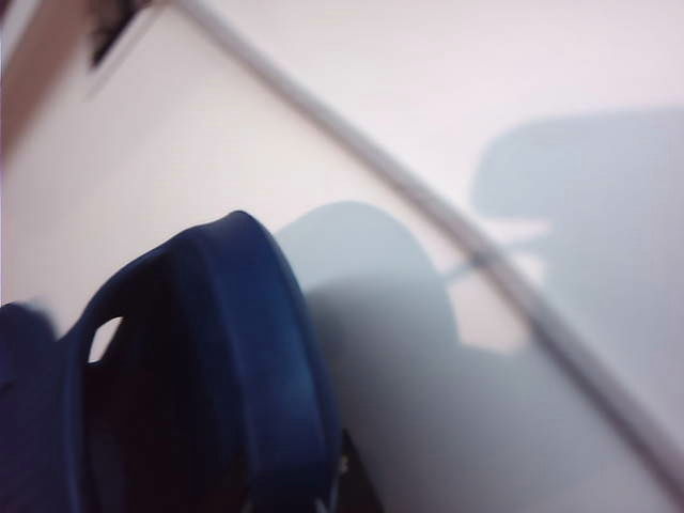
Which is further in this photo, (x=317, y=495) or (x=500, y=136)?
(x=500, y=136)

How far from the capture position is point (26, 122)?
441 mm

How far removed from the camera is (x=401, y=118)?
0.165 metres

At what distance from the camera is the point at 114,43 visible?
322 millimetres

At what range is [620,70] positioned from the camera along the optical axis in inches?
4.79

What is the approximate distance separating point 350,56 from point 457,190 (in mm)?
71

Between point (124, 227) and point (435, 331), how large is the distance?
221mm

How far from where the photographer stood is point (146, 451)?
6.02 inches

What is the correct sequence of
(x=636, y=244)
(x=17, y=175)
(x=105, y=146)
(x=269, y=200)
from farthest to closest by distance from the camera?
(x=17, y=175) → (x=105, y=146) → (x=269, y=200) → (x=636, y=244)

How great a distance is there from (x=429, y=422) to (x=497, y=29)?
0.396ft

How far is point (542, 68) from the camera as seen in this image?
13.4cm

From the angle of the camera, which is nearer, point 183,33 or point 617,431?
point 617,431

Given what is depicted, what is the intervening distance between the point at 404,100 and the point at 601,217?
0.244 ft

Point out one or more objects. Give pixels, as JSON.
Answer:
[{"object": "grey cable", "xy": [450, 224]}]

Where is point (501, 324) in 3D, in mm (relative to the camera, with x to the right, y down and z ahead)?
(44, 20, 139)

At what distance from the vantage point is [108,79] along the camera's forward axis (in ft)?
1.067

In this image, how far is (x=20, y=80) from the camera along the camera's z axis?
0.463 m

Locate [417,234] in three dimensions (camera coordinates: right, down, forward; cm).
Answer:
(2.3, -0.7, 15.9)
